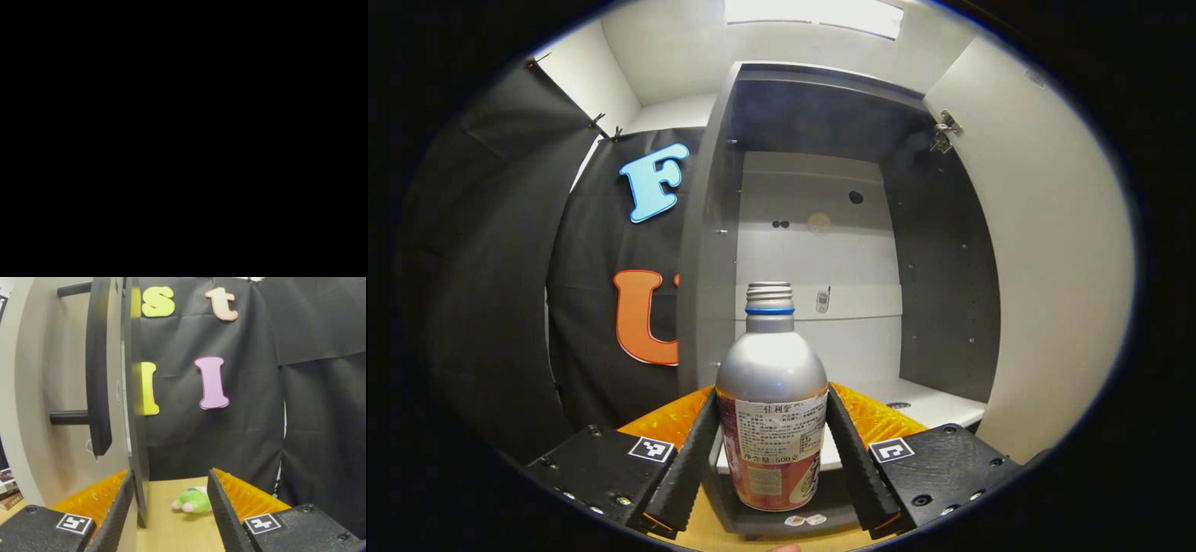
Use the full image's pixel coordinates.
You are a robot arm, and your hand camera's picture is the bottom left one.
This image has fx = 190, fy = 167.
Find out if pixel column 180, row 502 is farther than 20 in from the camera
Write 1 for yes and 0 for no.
1

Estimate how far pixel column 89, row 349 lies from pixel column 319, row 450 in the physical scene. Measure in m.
1.104 m

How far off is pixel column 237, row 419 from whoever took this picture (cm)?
102.0 cm

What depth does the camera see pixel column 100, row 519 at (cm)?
7.7 cm

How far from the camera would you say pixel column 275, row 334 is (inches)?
38.2 in

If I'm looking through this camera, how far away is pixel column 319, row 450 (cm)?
80.4 cm

